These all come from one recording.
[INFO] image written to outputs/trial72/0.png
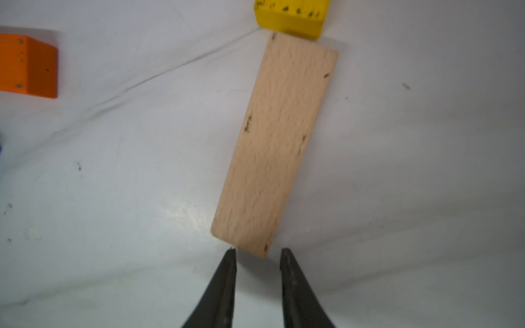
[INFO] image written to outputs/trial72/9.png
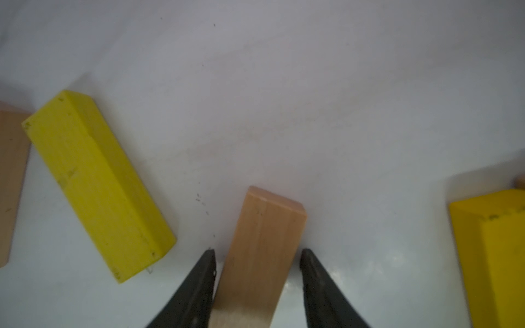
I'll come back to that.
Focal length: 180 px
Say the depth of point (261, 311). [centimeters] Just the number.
7.8

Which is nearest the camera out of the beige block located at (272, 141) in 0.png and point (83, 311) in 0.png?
beige block located at (272, 141) in 0.png

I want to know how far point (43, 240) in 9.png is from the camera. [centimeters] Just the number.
10.4

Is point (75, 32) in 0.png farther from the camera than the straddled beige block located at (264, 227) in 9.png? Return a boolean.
True

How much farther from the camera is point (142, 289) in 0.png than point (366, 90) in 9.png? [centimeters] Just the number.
2.6

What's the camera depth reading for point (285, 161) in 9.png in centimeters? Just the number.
9.1

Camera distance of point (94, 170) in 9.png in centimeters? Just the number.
8.4

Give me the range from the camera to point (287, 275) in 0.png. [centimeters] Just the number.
8.0

